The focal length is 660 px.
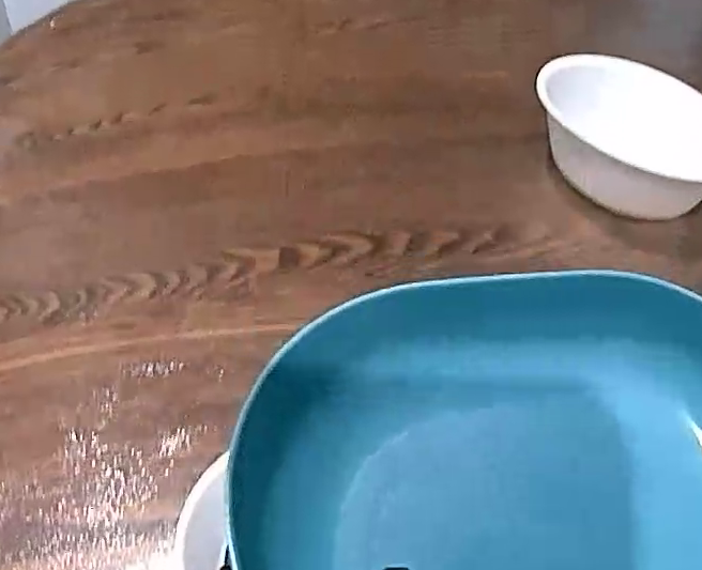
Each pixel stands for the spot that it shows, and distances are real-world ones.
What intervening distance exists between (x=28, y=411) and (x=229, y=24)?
0.35 m

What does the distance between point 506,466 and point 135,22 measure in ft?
1.59

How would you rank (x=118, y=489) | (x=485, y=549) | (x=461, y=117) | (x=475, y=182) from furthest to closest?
(x=461, y=117), (x=475, y=182), (x=118, y=489), (x=485, y=549)

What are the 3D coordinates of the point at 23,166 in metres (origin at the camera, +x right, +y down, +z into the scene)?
(-0.190, -0.078, 0.350)

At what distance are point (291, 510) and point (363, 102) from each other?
0.31 meters

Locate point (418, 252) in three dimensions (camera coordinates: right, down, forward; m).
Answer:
(0.030, -0.015, 0.295)

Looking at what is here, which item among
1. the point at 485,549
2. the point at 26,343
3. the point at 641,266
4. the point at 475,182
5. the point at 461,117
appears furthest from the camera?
the point at 461,117

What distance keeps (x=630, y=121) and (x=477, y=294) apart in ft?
0.90

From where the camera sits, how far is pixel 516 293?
14.4 centimetres

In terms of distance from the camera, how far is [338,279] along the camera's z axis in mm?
283

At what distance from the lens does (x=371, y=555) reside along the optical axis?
4.91 inches

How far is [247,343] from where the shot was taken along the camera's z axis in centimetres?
25.7

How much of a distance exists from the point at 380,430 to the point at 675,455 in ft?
0.24

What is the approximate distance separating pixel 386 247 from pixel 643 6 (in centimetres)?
46.7

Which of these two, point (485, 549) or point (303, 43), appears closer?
point (485, 549)

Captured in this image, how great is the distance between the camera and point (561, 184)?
34.0 cm

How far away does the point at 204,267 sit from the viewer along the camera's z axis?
0.941 ft

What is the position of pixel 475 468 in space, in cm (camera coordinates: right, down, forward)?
(2.7, 3.9, 13.6)

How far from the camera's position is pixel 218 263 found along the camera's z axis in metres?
0.29

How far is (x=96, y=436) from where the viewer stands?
0.738ft

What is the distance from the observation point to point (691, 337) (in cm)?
14.0

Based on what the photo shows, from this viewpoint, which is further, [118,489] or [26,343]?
[26,343]
